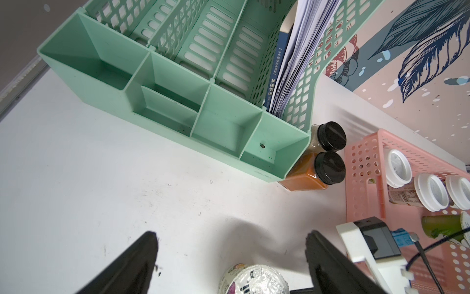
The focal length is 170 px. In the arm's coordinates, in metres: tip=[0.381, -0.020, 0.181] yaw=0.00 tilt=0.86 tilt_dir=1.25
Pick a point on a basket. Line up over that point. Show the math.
Basket: pixel (170, 63)
Going straight down, the gripper lands at: (192, 217)
Gap right in the picture ≈ -0.052 m
Gap up in the picture ≈ 0.172 m
Picture right, in the arm's axes = (cos(yaw), sin(yaw)) = (cos(0.00), sin(0.00)) = (1.000, 0.000)
Picture up, in the arm's axes = (-sin(yaw), cos(yaw)) = (0.000, 1.000)
Move = gap right × picture right + gap up × picture up = -0.052 × (1.000, 0.000) + 0.172 × (0.000, 1.000) = (-0.052, 0.172) m
New position = tip + move = (0.381, -0.020) + (-0.052, 0.172) = (0.329, 0.152) m
Length of the move = √((-0.052)² + 0.172²) = 0.180 m
Already lined up (within 0.02 m)? 0.180 ≥ 0.02, so no
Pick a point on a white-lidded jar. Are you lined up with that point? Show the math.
White-lidded jar: pixel (397, 164)
Going straight down, the gripper lands at: (192, 217)
Gap right in the picture ≈ 0.379 m
Gap up in the picture ≈ 0.084 m
Picture right, in the arm's axes = (cos(yaw), sin(yaw)) = (cos(0.00), sin(0.00)) = (1.000, 0.000)
Picture up, in the arm's axes = (-sin(yaw), cos(yaw)) = (0.000, 1.000)
Move = gap right × picture right + gap up × picture up = 0.379 × (1.000, 0.000) + 0.084 × (0.000, 1.000) = (0.379, 0.084) m
New position = tip + move = (0.381, -0.020) + (0.379, 0.084) = (0.760, 0.064) m
Length of the move = √(0.379² + 0.084²) = 0.388 m
Lined up (within 0.02 m)? 0.388 ≥ 0.02, so no
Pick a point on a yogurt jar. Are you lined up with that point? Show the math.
Yogurt jar: pixel (253, 279)
Going straight down, the gripper lands at: (192, 217)
Gap right in the picture ≈ 0.069 m
Gap up in the picture ≈ -0.063 m
Picture right, in the arm's axes = (cos(yaw), sin(yaw)) = (cos(0.00), sin(0.00)) = (1.000, 0.000)
Picture up, in the arm's axes = (-sin(yaw), cos(yaw)) = (0.000, 1.000)
Move = gap right × picture right + gap up × picture up = 0.069 × (1.000, 0.000) + (-0.063) × (0.000, 1.000) = (0.069, -0.063) m
New position = tip + move = (0.381, -0.020) + (0.069, -0.063) = (0.450, -0.083) m
Length of the move = √(0.069² + (-0.063)²) = 0.093 m
Lined up (within 0.02 m)? 0.093 ≥ 0.02, so no
